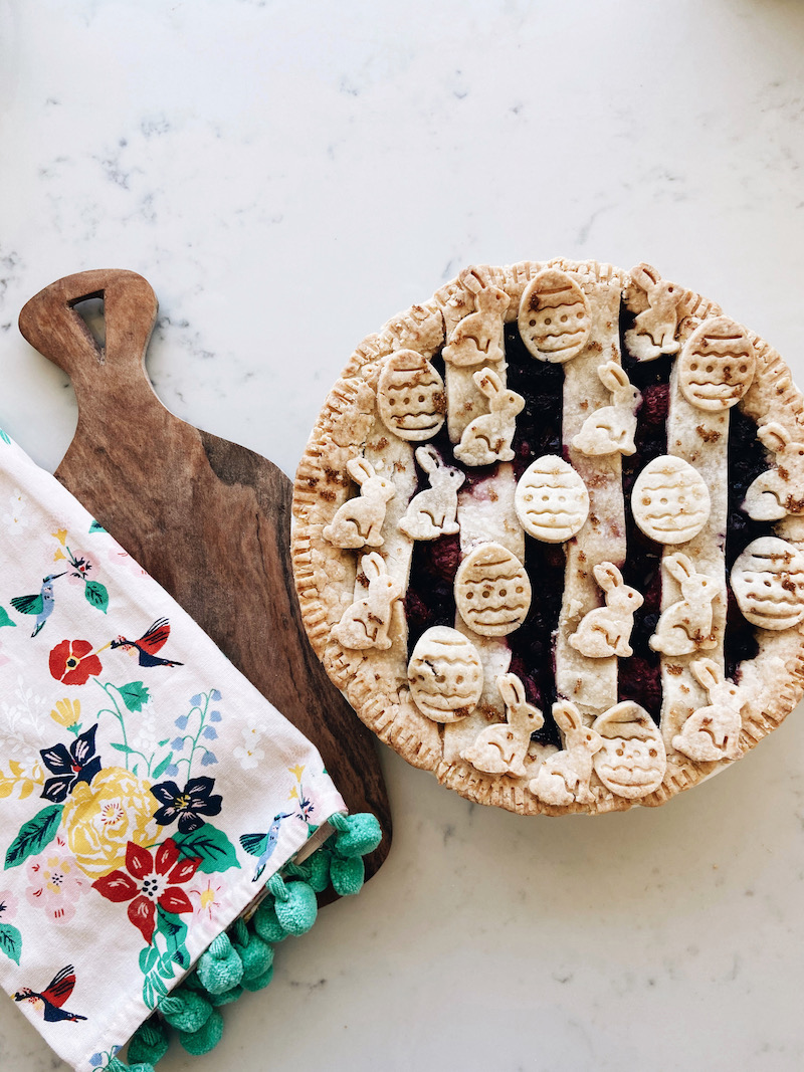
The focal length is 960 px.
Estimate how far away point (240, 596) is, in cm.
50.8
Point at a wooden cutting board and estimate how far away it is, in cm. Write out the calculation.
Pixel: (195, 517)
Opposite edges: (53, 286), (388, 848)
Size in the image = sqrt((388 - 53)^2 + (848 - 286)^2) = 654 px
True size ≈ 34.6 cm
Distance from the camera = focal length * true size / size in the image = 960 * 34.6 / 654 = 50.8 cm
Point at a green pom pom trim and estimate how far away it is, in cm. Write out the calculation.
Pixel: (254, 944)
Opposite edges: (132, 1071), (374, 818)
Size in the image = sqrt((374 - 132)^2 + (1071 - 818)^2) = 350 px
True size ≈ 17.2 cm
Distance from the camera = focal length * true size / size in the image = 960 * 17.2 / 350 = 47.2 cm
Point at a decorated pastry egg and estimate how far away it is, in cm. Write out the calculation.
Pixel: (629, 751)
Opposite edges: (621, 703), (637, 798)
Size in the image = sqrt((637 - 621)^2 + (798 - 703)^2) = 96 px
True size ≈ 4.3 cm
Distance from the camera = focal length * true size / size in the image = 960 * 4.3 / 96 = 43.0 cm
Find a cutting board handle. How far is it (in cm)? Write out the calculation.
Pixel: (77, 338)
Opposite edges: (19, 325), (153, 327)
Size in the image = sqrt((153 - 19)^2 + (327 - 325)^2) = 134 px
True size ≈ 7.2 cm
Distance from the camera = focal length * true size / size in the image = 960 * 7.2 / 134 = 51.6 cm
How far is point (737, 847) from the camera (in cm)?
51.2
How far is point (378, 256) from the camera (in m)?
0.531
